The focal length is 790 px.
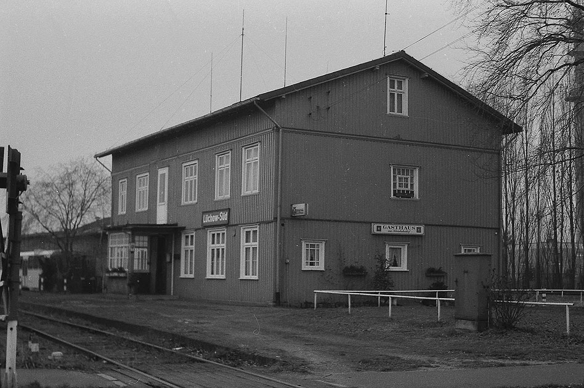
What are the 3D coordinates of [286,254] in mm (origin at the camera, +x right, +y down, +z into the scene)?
(-206, 2141, 27719)

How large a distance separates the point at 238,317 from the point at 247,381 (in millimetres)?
12044

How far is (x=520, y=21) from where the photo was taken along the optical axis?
19.7 meters

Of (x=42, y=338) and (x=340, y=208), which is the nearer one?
(x=42, y=338)

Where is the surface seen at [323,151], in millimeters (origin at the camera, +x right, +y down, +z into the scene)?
(1137, -1565, 28719)

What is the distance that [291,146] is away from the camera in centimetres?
2814

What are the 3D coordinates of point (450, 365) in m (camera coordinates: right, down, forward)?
(2.59, 2.80, 12.84)

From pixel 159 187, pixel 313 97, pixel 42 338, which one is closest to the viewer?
pixel 42 338

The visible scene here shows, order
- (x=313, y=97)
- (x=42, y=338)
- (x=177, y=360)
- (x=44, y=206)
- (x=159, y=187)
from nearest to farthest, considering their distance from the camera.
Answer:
(x=177, y=360) < (x=42, y=338) < (x=313, y=97) < (x=159, y=187) < (x=44, y=206)

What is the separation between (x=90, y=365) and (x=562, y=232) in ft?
124

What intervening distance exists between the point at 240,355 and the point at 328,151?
1531 centimetres

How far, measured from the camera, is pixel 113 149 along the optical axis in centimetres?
4228

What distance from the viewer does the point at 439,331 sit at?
1741 cm

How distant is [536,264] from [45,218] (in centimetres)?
3515

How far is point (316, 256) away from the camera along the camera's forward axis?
28.4 meters

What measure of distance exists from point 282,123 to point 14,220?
766 inches

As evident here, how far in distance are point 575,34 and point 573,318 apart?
710cm

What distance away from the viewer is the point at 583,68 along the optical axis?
20.4 meters

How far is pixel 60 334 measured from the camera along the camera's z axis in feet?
63.0

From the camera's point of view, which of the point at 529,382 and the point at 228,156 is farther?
the point at 228,156

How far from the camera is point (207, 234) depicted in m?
33.0

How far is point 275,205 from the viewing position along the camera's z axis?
27.9 meters

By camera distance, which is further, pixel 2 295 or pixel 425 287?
pixel 425 287
